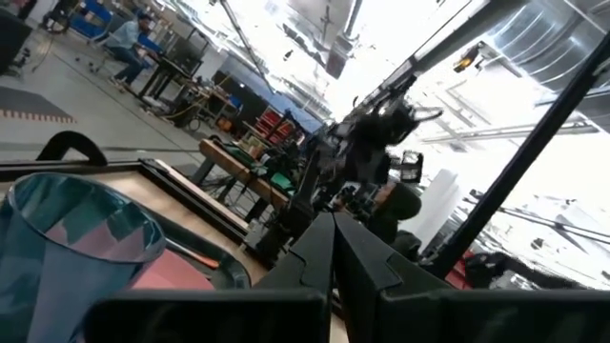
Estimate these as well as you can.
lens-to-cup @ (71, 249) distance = 0.15 metres.
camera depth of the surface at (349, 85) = 5.34 metres.
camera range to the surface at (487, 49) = 3.24 metres.
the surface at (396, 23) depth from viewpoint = 3.57 metres.
